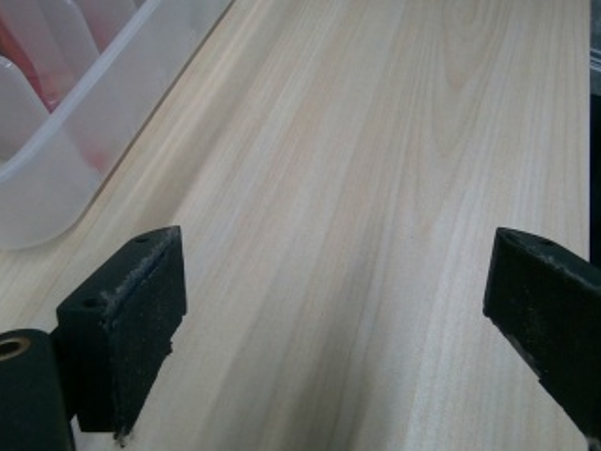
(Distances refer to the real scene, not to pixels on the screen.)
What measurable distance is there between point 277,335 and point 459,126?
0.418ft

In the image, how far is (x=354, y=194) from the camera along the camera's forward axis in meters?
0.168

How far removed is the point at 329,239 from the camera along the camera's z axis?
0.159 meters

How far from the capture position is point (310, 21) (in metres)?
0.211

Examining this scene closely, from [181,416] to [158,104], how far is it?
127 millimetres

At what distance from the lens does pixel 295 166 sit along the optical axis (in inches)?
6.75

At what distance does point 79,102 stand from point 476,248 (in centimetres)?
14.8

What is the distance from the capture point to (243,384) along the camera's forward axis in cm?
13.3

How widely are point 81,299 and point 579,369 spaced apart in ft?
0.275

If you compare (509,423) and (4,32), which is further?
(509,423)

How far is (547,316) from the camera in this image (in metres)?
0.077

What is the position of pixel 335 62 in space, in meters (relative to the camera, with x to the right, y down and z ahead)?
(0.017, -0.080, 0.200)

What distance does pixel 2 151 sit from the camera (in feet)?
0.487

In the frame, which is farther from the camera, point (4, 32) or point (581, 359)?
point (4, 32)

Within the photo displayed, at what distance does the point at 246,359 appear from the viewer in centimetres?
13.7

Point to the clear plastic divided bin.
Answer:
[17, 179]

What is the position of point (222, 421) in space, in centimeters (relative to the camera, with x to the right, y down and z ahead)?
(-2.4, 6.2, 12.8)

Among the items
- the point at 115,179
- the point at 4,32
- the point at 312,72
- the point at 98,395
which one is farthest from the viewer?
the point at 312,72
